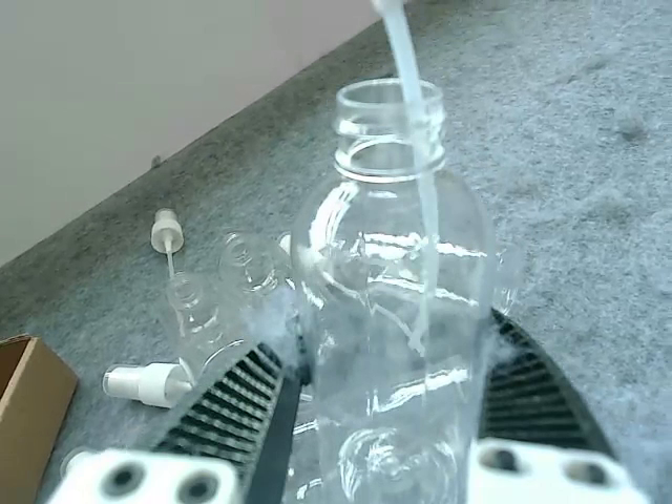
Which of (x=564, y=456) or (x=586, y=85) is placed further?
(x=586, y=85)

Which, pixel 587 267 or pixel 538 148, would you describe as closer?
pixel 587 267

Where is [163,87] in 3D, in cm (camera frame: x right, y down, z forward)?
(-16.7, -15.9, 46.2)

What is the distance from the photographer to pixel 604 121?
0.335m

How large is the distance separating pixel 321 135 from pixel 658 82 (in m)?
0.267

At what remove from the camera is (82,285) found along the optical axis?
360mm

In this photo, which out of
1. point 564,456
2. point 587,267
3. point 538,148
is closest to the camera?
point 564,456

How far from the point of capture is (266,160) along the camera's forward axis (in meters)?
0.428

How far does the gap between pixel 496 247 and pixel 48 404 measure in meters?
0.262

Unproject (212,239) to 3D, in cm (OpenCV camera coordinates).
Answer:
(-9.3, -0.8, 35.8)

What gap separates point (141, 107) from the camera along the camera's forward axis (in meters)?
0.453

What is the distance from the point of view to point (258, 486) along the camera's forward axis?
0.087 metres

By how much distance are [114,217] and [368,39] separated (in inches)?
14.33

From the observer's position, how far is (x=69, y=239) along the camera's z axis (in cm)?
41.6

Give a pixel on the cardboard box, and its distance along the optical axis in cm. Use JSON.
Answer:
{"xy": [26, 399], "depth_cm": 24.2}

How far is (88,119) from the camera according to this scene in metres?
0.426

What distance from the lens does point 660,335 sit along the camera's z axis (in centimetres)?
21.0

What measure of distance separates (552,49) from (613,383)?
34.4cm

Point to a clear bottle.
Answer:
(389, 316)
